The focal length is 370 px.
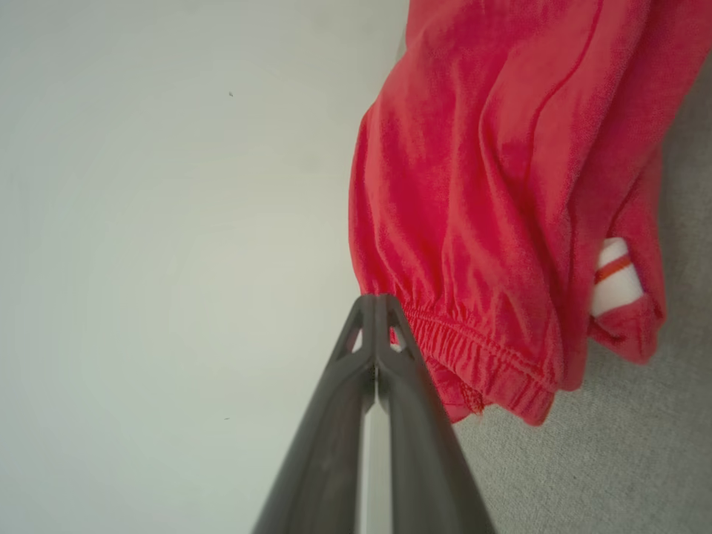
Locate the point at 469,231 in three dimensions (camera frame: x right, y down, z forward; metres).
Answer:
(0.045, -0.014, 0.141)

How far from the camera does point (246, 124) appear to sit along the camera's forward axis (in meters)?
0.526

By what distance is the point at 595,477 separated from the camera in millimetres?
193

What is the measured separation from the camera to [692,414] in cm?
14.7

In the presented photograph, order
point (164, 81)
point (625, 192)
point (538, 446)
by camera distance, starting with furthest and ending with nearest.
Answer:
point (164, 81)
point (538, 446)
point (625, 192)

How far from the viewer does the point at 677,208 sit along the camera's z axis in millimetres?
146

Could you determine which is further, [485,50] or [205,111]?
[205,111]

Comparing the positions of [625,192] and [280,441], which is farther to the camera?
[280,441]

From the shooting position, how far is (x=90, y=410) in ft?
2.065

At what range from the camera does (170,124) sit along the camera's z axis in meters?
0.514

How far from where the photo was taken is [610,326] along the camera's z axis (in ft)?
0.437

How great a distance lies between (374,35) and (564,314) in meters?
0.510

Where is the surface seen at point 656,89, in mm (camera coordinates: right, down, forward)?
(95, -57, 103)

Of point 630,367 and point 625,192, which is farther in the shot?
point 630,367

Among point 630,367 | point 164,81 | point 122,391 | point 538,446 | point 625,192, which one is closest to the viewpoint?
point 625,192

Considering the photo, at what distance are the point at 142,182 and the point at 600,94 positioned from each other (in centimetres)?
57.6

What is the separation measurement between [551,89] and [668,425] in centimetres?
16.6

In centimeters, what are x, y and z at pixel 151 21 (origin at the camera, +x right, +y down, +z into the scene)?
(-26.4, -31.7, 47.4)

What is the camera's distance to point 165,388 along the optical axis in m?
0.638

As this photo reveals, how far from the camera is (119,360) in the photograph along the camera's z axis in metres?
0.611

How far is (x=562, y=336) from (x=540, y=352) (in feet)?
0.057

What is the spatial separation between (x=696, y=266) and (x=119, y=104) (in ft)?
2.044

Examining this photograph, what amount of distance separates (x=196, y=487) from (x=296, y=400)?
0.884 feet
